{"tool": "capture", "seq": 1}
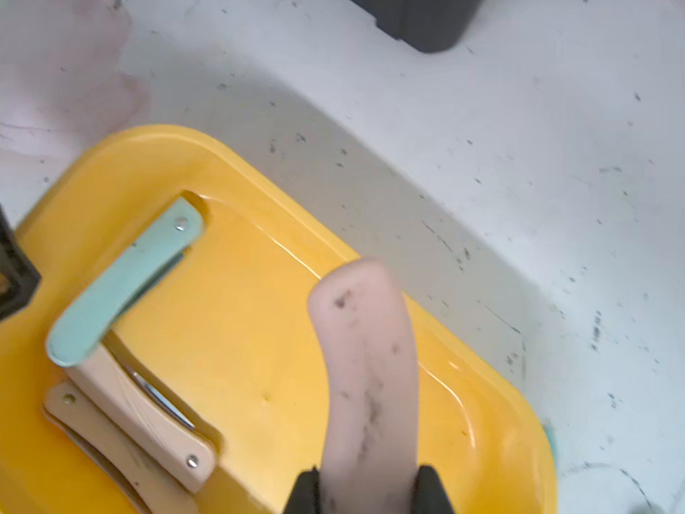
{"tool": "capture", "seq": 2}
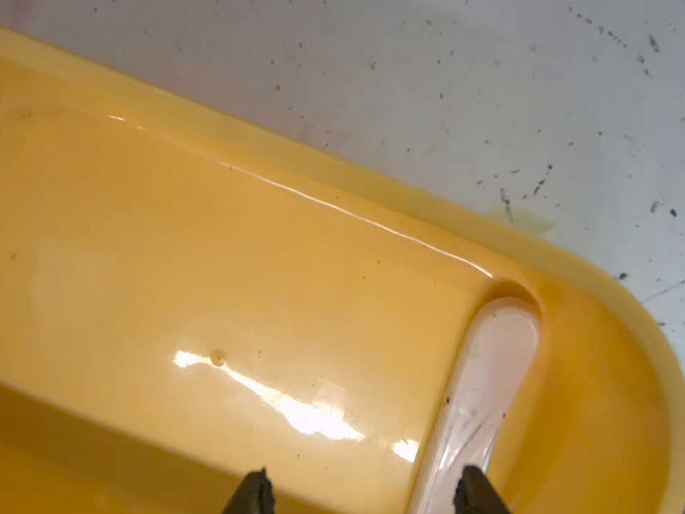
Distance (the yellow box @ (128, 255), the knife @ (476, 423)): 13.5cm
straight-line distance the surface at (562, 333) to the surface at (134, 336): 15.1cm
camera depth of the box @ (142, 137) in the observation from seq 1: 20.2cm
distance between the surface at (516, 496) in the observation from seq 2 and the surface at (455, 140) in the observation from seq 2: 12.0cm
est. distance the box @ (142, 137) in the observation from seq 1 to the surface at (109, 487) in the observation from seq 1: 15.4cm
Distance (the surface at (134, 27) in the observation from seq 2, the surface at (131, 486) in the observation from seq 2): 15.8cm
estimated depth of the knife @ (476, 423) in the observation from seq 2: 16.7cm
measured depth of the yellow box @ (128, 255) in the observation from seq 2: 17.2cm
